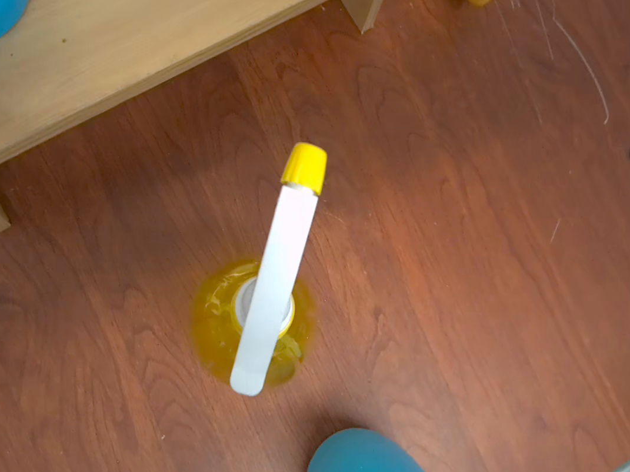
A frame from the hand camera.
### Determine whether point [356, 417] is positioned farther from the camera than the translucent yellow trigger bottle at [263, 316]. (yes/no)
yes

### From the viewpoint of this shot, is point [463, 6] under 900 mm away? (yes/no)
yes

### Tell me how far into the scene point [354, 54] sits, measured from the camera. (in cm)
40.0 cm

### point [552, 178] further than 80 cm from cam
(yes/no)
no

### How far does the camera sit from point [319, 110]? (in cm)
37.8 cm

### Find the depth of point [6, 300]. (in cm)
28.6 cm

